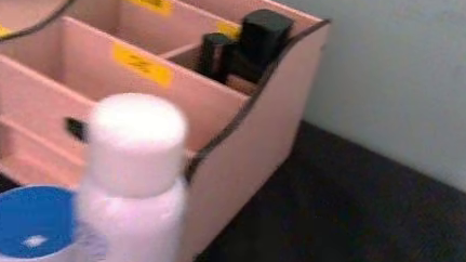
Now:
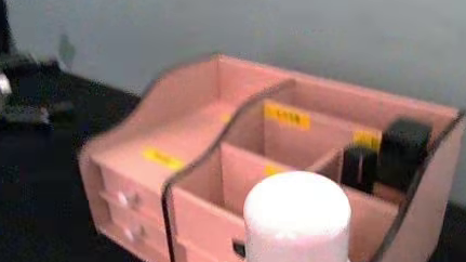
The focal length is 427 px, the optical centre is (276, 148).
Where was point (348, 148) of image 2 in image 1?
[207, 36]
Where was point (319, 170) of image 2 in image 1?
[175, 57]
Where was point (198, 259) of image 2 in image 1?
[26, 143]
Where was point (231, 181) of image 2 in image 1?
[72, 56]
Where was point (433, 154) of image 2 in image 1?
[289, 48]
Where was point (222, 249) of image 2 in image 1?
[53, 129]
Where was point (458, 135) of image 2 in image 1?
[320, 42]
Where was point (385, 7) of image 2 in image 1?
out of view
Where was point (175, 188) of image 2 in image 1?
out of view
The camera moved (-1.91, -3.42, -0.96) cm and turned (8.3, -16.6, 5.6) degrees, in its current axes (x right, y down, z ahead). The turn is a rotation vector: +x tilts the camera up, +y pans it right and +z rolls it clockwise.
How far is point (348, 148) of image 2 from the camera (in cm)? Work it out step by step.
Same point in image 1: (207, 36)
Lens distortion: small
Corrected for the turn = (207, 36) rotated by (-8.3, 16.6, -5.6) degrees = (325, 102)
Shift in y = 102 - 148 = -46 px
Pixels from centre = 102 - 148 = -46 px
Depth = (focal length × move down - pixels from centre × move ahead) / shift = (427 × (-3.42) - (-46) × (-0.96)) / (-46) = (-1460.34 - 44.16) / (-46) = -1504.5 / (-46) = 32.7 cm
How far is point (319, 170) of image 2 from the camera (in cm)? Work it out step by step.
Same point in image 1: (175, 57)
Lens distortion: small
Corrected for the turn = (175, 57) rotated by (-8.3, 16.6, -5.6) degrees = (296, 126)
Shift in y = 126 - 170 = -44 px
Pixels from centre = 126 - 148 = -22 px
Depth = (focal length × move down - pixels from centre × move ahead) / shift = (427 × (-3.42) - (-22) × (-0.96)) / (-44) = (-1460.34 - 21.12) / (-44) = -1481.46 / (-44) = 33.7 cm
